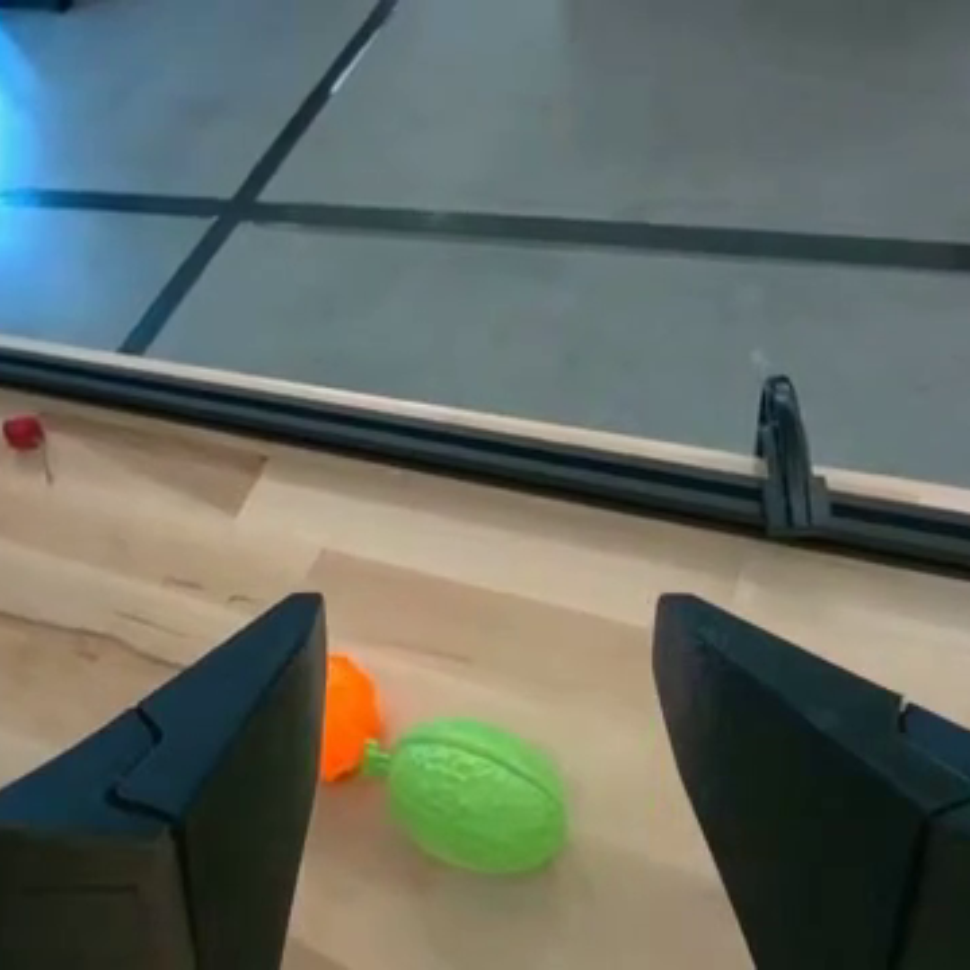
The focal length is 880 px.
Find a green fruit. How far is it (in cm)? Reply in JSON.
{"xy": [472, 782], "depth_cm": 30.6}
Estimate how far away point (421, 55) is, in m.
2.504
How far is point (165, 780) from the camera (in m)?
0.061
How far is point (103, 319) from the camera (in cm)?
210.9
